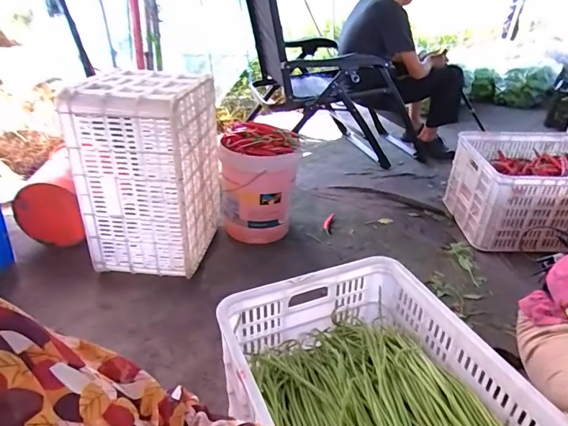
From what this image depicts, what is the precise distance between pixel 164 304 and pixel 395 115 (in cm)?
173.3

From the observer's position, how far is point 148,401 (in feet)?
0.917

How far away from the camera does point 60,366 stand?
225 mm

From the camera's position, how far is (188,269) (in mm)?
1300

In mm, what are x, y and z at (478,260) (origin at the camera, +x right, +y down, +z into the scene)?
(722, 178, 1515)

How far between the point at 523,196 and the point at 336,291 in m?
0.913

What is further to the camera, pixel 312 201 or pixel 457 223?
pixel 312 201

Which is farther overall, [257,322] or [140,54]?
[140,54]

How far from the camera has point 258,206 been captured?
1457 millimetres

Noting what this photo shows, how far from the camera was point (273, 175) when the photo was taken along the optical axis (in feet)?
4.549

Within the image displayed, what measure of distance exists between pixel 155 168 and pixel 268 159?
39.7 cm

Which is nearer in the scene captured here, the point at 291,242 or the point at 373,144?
the point at 291,242

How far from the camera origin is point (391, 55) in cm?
213.7

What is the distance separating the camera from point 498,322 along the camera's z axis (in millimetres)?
1275

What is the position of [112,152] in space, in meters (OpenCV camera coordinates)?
(-0.458, -0.161, 1.090)

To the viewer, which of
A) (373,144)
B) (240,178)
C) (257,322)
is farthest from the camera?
(373,144)

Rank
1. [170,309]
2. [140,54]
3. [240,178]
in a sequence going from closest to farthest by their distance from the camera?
[170,309], [240,178], [140,54]

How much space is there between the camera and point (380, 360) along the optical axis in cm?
79.6

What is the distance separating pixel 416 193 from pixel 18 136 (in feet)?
7.671

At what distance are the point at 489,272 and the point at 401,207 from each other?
0.443 metres

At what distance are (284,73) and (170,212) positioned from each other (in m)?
1.316

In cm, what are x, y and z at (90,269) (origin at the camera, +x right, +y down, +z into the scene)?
(-62.3, 18.2, 131.2)

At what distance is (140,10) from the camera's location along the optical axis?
79.10 inches
